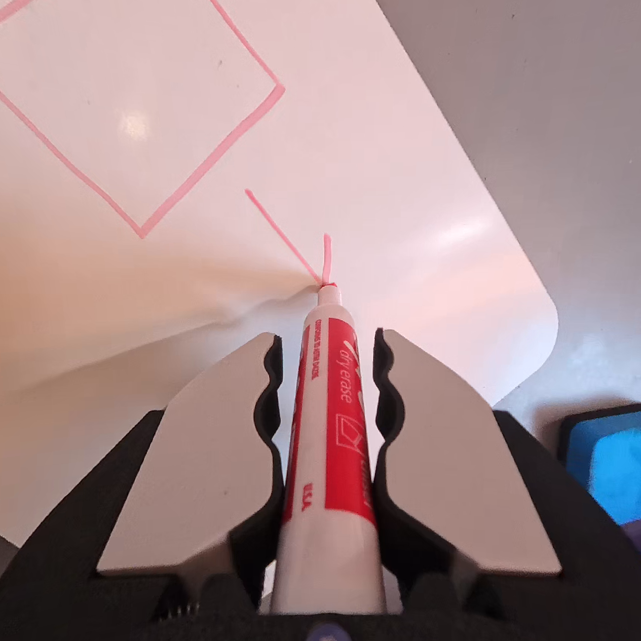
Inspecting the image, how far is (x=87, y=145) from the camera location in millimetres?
141

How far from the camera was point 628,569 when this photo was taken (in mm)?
57

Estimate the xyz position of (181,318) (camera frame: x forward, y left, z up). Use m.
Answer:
(0.153, 0.052, -0.001)

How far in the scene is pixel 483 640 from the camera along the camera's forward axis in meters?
0.046

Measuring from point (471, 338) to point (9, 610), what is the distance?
0.165 meters

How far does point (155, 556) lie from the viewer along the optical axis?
60 mm

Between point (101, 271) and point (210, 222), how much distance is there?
4.1 centimetres

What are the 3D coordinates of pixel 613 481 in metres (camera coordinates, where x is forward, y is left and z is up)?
(0.174, -0.132, -0.074)

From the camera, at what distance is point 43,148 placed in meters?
0.139

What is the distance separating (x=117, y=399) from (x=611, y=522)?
15.4 centimetres

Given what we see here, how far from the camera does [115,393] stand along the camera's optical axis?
6.03 inches

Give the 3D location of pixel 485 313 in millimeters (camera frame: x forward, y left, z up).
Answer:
(173, -70, 1)

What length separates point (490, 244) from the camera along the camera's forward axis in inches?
6.65

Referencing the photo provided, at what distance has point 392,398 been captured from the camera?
0.317 feet

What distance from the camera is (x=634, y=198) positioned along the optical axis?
0.177 m
